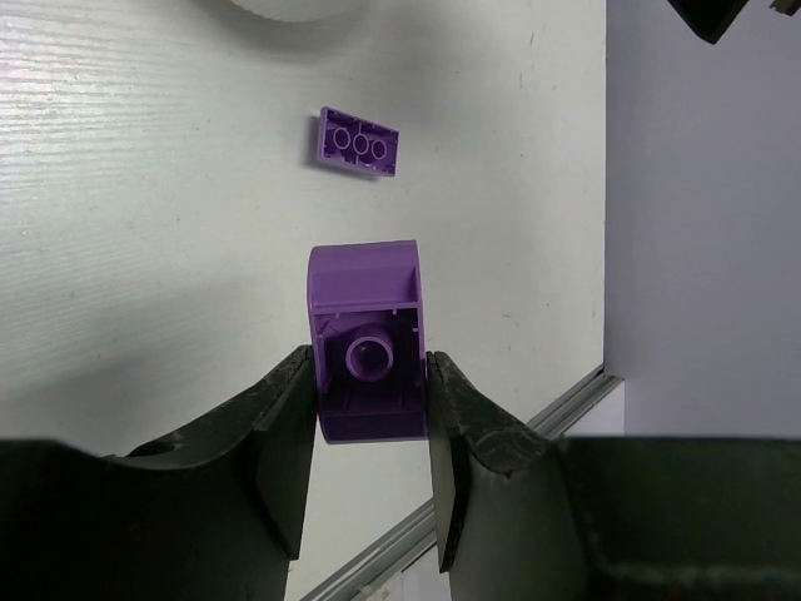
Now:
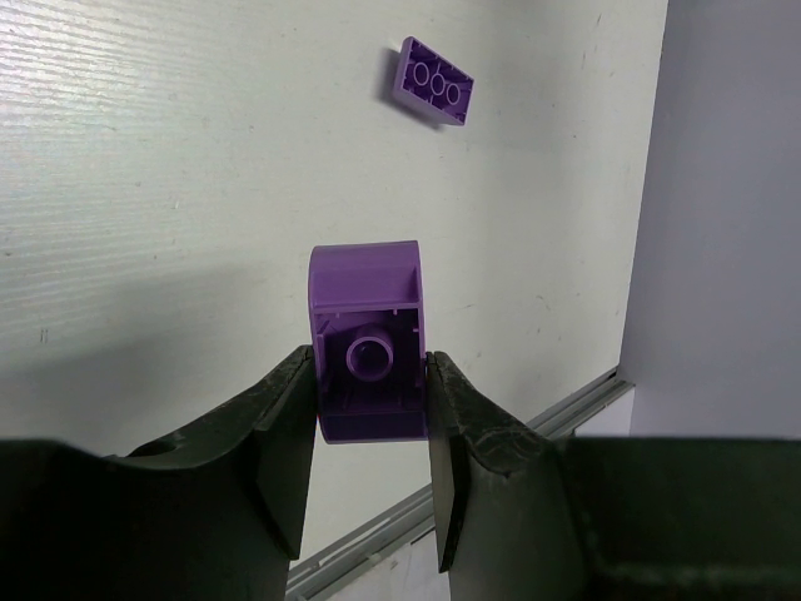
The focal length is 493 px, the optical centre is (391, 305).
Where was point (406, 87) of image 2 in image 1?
[326, 154]
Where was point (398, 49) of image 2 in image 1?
[318, 116]
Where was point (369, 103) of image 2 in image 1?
[297, 171]
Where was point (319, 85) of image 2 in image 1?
[242, 166]
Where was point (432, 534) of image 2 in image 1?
[423, 555]
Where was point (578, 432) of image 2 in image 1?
[569, 433]
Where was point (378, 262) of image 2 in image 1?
moved
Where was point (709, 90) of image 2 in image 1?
[658, 87]
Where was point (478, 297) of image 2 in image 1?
[439, 328]
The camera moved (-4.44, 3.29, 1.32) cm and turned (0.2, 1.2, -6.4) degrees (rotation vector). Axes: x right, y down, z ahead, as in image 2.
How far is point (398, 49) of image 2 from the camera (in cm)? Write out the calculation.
Same point in image 1: (318, 116)
Lens distortion: small
With the camera's turn undone = (318, 116) rotated by (-0.2, -1.2, 6.4) degrees = (329, 110)
Shift in x = 329 - 398 = -69 px
Pixels from centre = 329 - 391 = -62 px
Depth = (focal length * move right - pixels from centre * move ahead) / shift = (493 * (-4.44) - (-62) * 1.32) / (-69) = (-2188.92 - (-81.84)) / (-69) = -2107.08 / (-69) = 30.5 cm
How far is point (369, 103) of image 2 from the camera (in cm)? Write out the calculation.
Same point in image 1: (297, 171)
Lens distortion: small
With the camera's turn undone = (297, 171) rotated by (-0.2, -1.2, 6.4) degrees = (302, 162)
Shift in x = 302 - 369 = -67 px
Pixels from centre = 302 - 391 = -89 px
Depth = (focal length * move right - pixels from centre * move ahead) / shift = (493 * (-4.44) - (-89) * 1.32) / (-67) = (-2188.92 - (-117.48)) / (-67) = -2071.44 / (-67) = 30.9 cm
